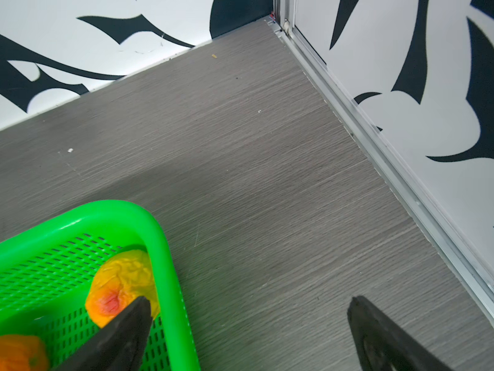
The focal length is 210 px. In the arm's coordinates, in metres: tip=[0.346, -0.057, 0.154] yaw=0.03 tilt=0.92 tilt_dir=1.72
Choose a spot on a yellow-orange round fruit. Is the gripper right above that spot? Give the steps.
Yellow-orange round fruit: pixel (123, 279)
Going straight down, the gripper lands at: (276, 298)
Error right in the image ≈ -0.130 m
Error up in the image ≈ 0.014 m
Image right, in the arm's axes = (cos(yaw), sin(yaw)) = (cos(0.03), sin(0.03)) = (1.000, 0.030)
Image up, in the arm's axes = (-sin(yaw), cos(yaw)) = (-0.030, 1.000)
Move = error right × image right + error up × image up = -0.130 × (1.000, 0.030) + 0.014 × (-0.030, 1.000) = (-0.130, 0.010) m
New position = tip + move = (0.346, -0.057) + (-0.130, 0.010) = (0.216, -0.047) m
Distance to move = √((-0.130)² + 0.010²) = 0.130 m
Lined up (within 0.02 m)? 0.130 ≥ 0.02, so no
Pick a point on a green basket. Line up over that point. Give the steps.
Green basket: pixel (31, 277)
Going straight down, the gripper lands at: (276, 298)
Error right in the image ≈ -0.228 m
Error up in the image ≈ 0.015 m
Image right, in the arm's axes = (cos(yaw), sin(yaw)) = (cos(0.03), sin(0.03)) = (1.000, 0.030)
Image up, in the arm's axes = (-sin(yaw), cos(yaw)) = (-0.030, 1.000)
Move = error right × image right + error up × image up = -0.228 × (1.000, 0.030) + 0.015 × (-0.030, 1.000) = (-0.228, 0.008) m
New position = tip + move = (0.346, -0.057) + (-0.228, 0.008) = (0.118, -0.049) m
Distance to move = √((-0.228)² + 0.008²) = 0.228 m
Already lined up (within 0.02 m)? 0.228 ≥ 0.02, so no
